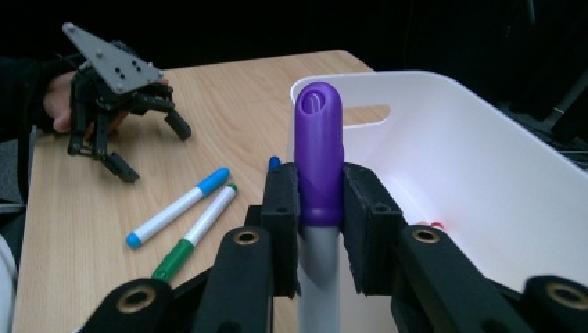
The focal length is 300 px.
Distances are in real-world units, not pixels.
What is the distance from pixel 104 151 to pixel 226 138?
0.155m

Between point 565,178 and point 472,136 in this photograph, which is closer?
point 565,178

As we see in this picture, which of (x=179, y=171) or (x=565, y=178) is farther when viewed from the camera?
(x=179, y=171)

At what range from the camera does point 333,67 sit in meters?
0.639

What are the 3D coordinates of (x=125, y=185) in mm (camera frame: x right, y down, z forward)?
(-196, 22, 350)

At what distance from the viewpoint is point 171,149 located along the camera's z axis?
15.86 inches

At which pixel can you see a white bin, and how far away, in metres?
(487, 158), 0.285 metres

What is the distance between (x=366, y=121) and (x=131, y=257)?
1.268ft

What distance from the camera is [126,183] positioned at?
352 millimetres

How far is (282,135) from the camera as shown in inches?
17.77

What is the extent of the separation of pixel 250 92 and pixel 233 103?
0.155 ft

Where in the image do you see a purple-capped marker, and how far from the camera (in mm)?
(319,167), 97 mm

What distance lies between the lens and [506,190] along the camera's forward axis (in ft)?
0.899

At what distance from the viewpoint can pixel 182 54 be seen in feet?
3.486

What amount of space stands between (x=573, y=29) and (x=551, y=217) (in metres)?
1.972

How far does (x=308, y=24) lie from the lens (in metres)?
1.258

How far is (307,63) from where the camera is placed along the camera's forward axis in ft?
2.099

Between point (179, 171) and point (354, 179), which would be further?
point (179, 171)

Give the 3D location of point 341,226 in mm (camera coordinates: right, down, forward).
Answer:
(16, 20, 98)
